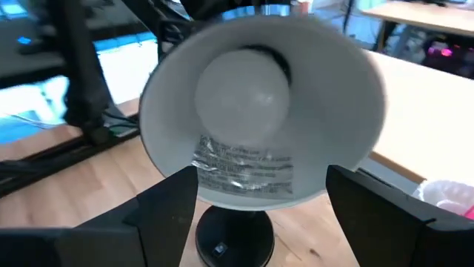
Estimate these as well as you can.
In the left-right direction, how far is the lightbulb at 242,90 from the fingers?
1.0 centimetres left.

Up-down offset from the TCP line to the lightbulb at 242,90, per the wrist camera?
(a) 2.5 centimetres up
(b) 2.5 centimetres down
(a)

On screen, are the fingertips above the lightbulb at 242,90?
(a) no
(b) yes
(a)

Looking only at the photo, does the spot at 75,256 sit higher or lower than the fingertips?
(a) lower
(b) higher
(a)

